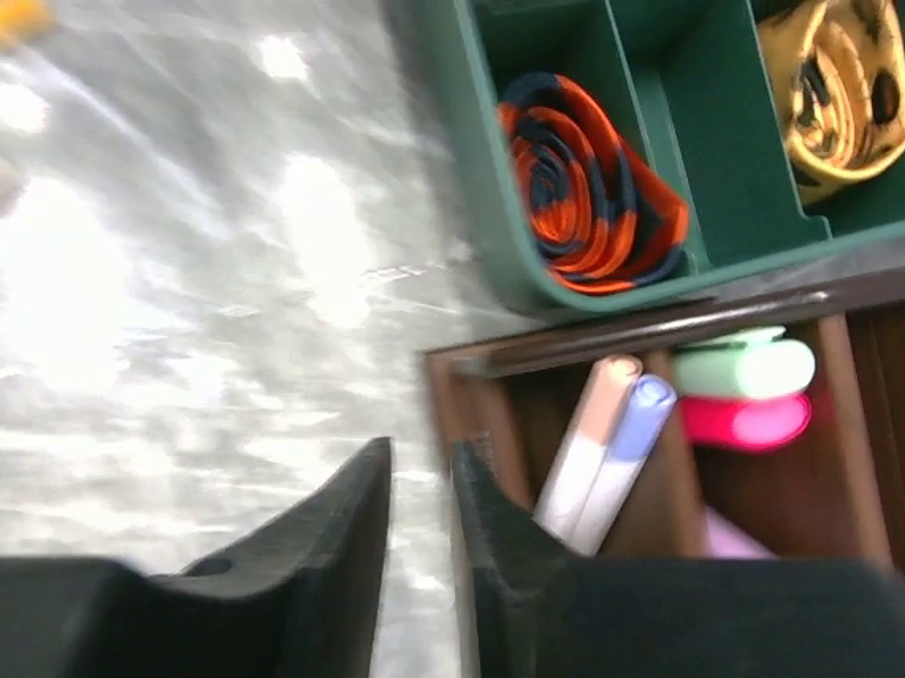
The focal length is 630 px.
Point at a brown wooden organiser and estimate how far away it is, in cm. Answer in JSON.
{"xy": [848, 491], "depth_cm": 17.5}
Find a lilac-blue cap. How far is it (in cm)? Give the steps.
Position in the image: (652, 403)
Endpoints: (624, 413), (660, 430)
Size in the image = √((660 - 624)² + (430 - 413)²) = 40 px
Physical size ≈ 1.2 cm
Depth = focal length × physical size / size in the image = 630 × 1.2 / 40 = 18.9 cm
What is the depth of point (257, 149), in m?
0.274
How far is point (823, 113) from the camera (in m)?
0.274
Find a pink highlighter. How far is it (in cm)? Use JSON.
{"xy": [725, 423], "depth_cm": 18.3}
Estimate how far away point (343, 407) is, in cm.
27.9
